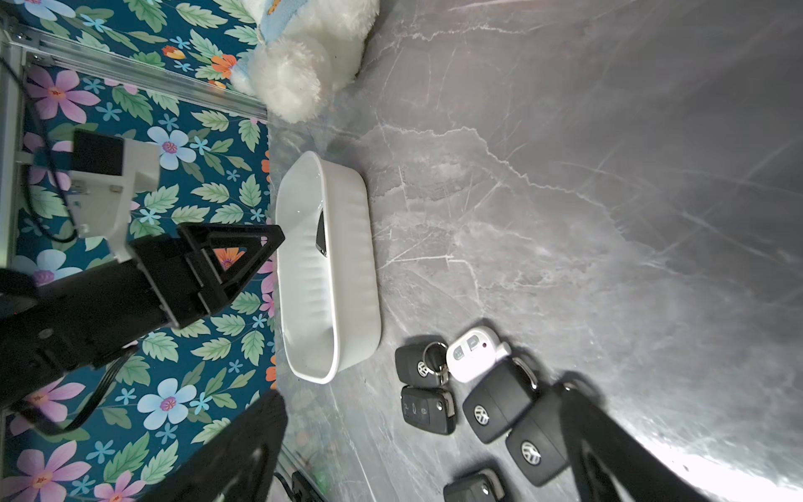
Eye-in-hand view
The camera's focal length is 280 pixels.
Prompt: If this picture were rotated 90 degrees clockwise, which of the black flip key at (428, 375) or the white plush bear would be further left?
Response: the black flip key

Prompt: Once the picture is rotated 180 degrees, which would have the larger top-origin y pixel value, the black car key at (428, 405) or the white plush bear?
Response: the white plush bear

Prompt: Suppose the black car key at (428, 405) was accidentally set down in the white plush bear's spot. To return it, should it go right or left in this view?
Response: right

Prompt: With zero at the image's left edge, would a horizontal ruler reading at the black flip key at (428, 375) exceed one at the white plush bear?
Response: yes

